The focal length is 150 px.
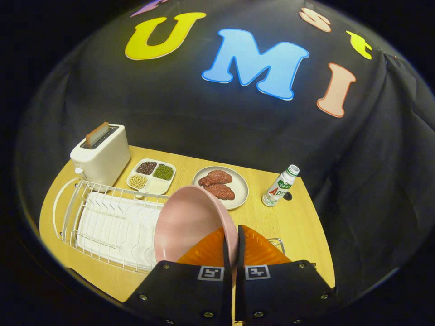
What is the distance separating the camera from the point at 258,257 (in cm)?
7.6

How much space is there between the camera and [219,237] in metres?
0.112

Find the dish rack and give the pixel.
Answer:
[109,226]

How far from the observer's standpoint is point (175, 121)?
0.566 m

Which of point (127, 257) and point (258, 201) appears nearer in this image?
point (127, 257)

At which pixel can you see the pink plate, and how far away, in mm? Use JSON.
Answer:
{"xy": [184, 222], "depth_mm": 217}

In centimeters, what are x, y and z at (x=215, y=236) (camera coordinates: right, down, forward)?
(-0.3, 7.2, 11.4)

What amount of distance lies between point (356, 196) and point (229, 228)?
0.793 meters

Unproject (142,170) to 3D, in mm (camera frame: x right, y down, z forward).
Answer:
(-281, 27, 508)

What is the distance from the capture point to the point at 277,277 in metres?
0.049

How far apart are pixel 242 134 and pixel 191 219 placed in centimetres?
46.9

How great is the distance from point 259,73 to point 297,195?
600mm

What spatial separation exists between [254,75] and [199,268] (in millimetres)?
577

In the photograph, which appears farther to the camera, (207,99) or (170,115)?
(170,115)

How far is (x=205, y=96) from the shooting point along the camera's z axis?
0.495m

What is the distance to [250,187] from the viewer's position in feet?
1.902

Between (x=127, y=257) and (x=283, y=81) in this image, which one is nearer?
(x=127, y=257)

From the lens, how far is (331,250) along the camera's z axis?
1.628 feet

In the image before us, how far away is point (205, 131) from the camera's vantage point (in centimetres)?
59.3
